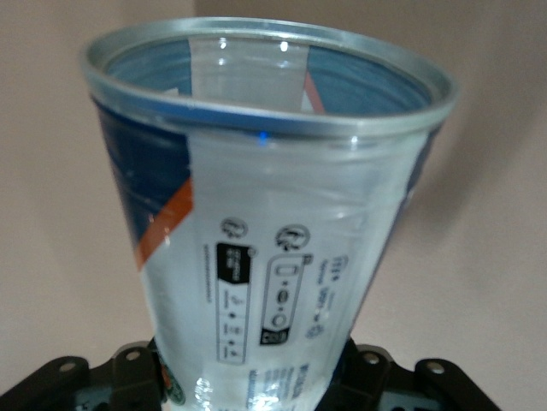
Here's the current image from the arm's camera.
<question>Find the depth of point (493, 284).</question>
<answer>160mm</answer>
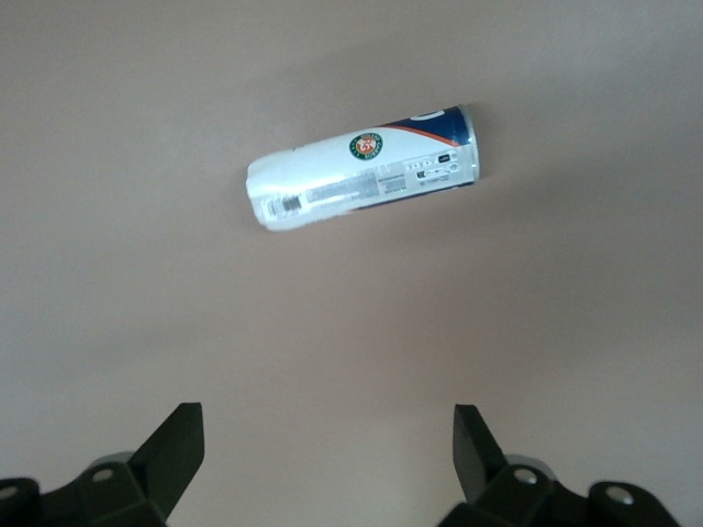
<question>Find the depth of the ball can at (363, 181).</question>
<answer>381mm</answer>
